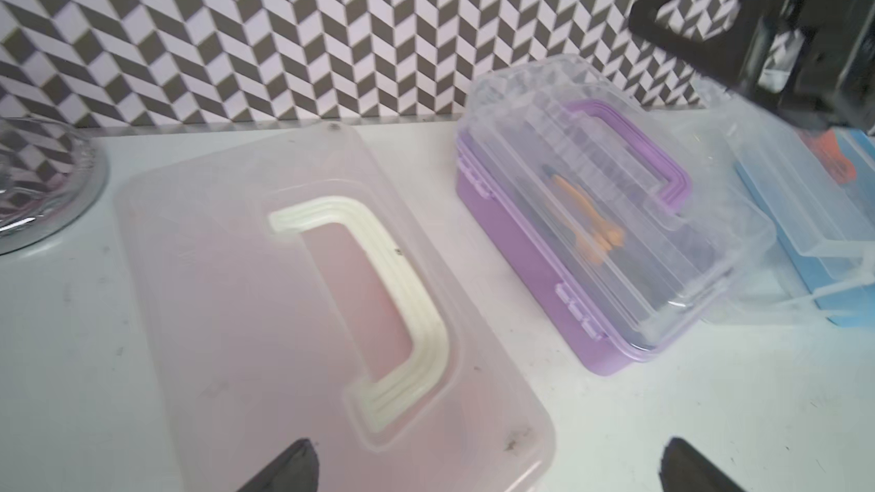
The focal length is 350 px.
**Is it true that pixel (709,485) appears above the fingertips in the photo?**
No.

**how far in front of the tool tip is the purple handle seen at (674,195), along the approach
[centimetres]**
21.9 cm or so.

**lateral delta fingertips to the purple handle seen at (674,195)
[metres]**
0.182 m right, approximately.

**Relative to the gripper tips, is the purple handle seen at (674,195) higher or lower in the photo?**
The purple handle seen at (674,195) is higher in the photo.

